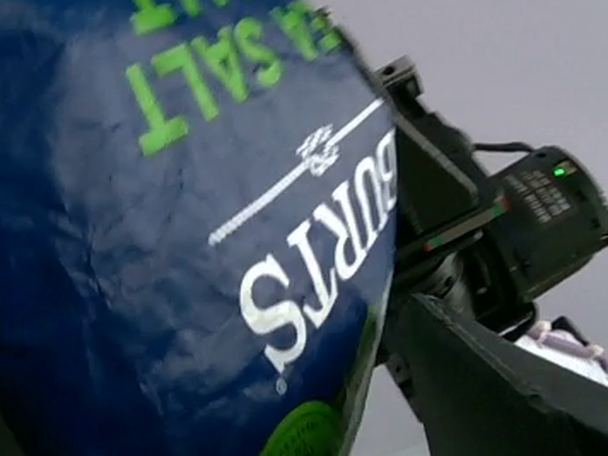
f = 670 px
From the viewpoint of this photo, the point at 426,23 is 769 mm away.
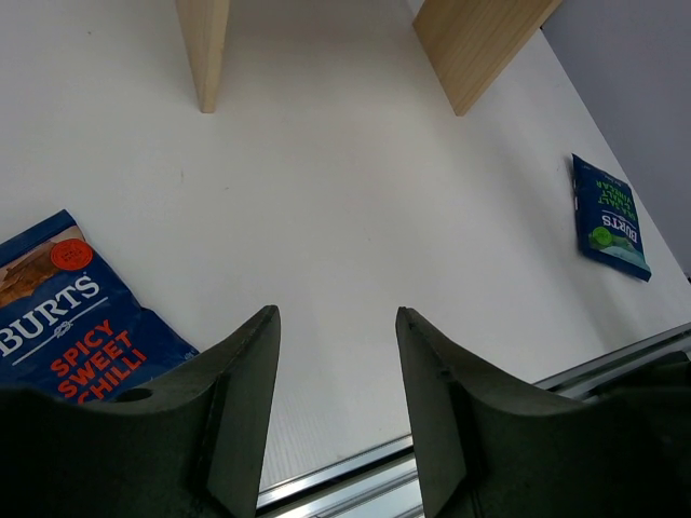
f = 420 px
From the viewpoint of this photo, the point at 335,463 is 385 mm away.
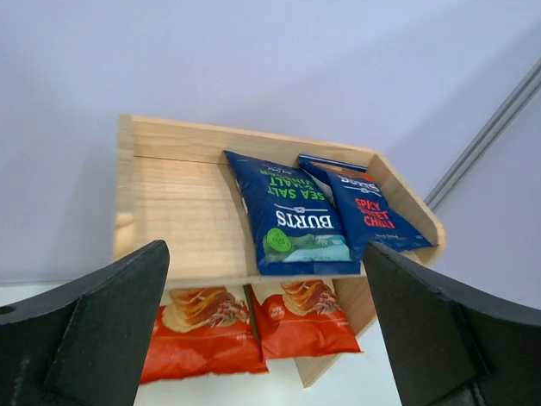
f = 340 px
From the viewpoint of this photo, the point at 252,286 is 539 mm away.
